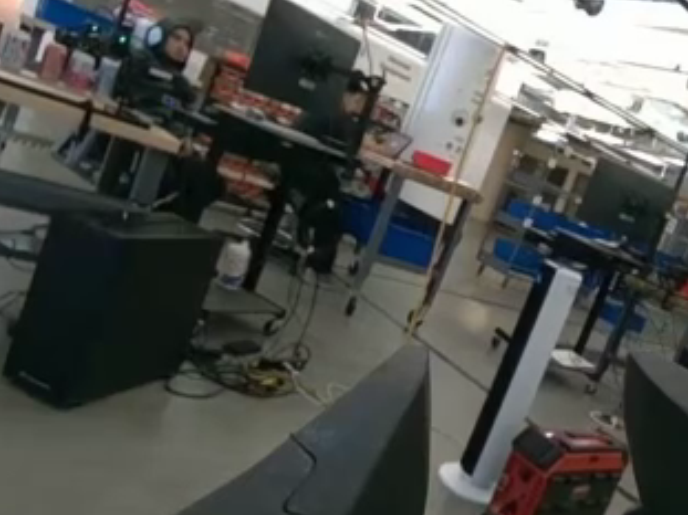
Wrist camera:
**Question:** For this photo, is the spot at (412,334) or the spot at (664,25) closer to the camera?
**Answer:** The spot at (412,334)

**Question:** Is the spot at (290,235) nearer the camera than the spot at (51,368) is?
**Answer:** No

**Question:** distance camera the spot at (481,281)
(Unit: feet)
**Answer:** 16.5 ft

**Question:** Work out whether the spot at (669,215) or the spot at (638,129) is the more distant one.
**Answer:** The spot at (638,129)

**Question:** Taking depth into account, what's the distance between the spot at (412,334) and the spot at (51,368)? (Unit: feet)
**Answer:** 6.0 ft

